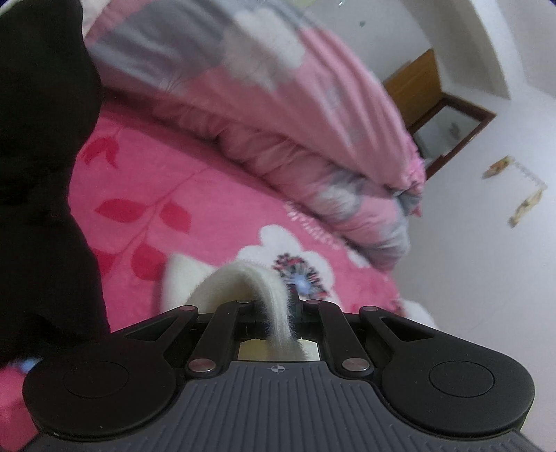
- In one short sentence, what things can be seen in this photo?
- A pink floral sheet, bunched pink and grey bedding, a pale cloth, a black gripper, a large dark shape at the left, and a pale wall with fittings on it.
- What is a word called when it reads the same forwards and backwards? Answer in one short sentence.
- A word that reads the same both ways is called a palindrome.
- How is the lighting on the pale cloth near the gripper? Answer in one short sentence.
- The cloth is brightly lit in places, with darker shadow on part of it.
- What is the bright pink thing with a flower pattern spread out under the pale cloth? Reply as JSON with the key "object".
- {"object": "floral sheet"}
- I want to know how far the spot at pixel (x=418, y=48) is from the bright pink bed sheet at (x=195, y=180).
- around 280.7 cm
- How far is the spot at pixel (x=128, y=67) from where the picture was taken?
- around 25.1 cm
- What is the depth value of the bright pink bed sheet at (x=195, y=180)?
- around 38.0 cm
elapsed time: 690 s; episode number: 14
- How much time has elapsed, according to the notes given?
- 690 s
